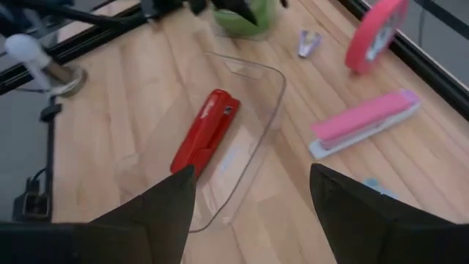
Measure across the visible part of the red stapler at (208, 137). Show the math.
True span ≈ 5.9 cm
Edges: (190, 127), (219, 143)
Span in pixels = √((219 - 190)² + (143 - 127)²) = 33 px
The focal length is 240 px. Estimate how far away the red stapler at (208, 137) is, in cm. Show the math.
Distance from the camera = focal length × true span / span in pixels = 240 × 5.9 / 33 = 42.9 cm
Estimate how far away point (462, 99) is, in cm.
35.4
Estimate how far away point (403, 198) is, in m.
0.329
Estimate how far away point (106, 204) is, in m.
0.444
